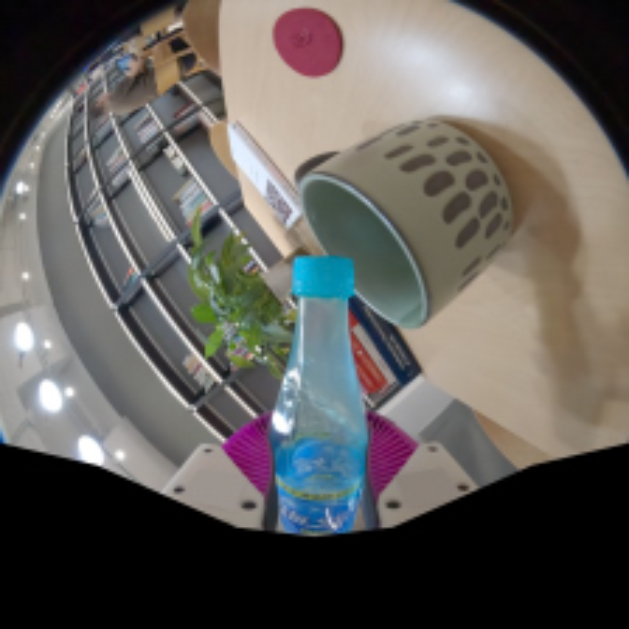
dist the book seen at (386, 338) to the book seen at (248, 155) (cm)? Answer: 44.0
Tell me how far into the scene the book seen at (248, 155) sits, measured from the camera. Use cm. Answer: 39.2
